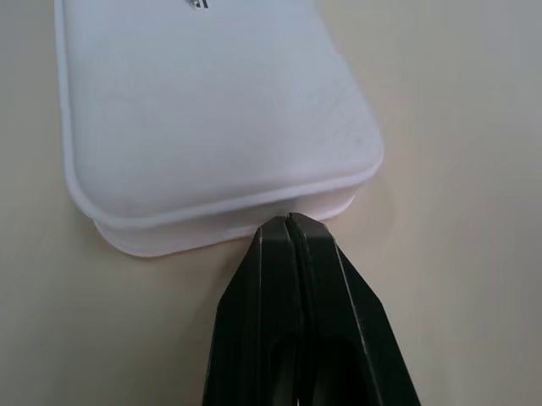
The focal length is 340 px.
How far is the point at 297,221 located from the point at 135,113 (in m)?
0.050

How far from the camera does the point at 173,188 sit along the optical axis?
80 millimetres

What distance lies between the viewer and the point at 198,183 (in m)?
0.082

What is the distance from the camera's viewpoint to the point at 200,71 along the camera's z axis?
0.313 feet

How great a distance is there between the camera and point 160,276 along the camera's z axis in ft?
0.317

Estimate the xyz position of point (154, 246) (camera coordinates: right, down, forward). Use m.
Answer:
(-0.031, 0.012, 0.092)

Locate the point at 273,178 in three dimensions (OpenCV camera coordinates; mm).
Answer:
(2, -6, 84)

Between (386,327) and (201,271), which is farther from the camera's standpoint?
(201,271)

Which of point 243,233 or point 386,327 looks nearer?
point 386,327

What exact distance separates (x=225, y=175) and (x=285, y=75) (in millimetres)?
38

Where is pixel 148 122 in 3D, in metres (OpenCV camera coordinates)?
(-0.030, -0.021, 0.086)

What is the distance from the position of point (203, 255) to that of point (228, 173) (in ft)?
0.097

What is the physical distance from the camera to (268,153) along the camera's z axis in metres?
0.086

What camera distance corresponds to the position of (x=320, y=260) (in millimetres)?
67

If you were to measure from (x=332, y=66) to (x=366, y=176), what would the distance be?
37mm

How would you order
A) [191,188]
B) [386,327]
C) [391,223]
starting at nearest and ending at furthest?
[386,327], [191,188], [391,223]

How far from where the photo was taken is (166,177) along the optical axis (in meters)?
0.081

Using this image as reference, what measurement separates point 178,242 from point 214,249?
0.040 ft

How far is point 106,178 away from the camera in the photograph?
7.9 centimetres

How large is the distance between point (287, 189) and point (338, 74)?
0.150 feet

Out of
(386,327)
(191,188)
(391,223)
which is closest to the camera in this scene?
(386,327)

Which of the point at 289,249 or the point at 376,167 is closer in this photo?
the point at 289,249

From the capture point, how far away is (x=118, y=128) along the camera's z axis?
8.4cm
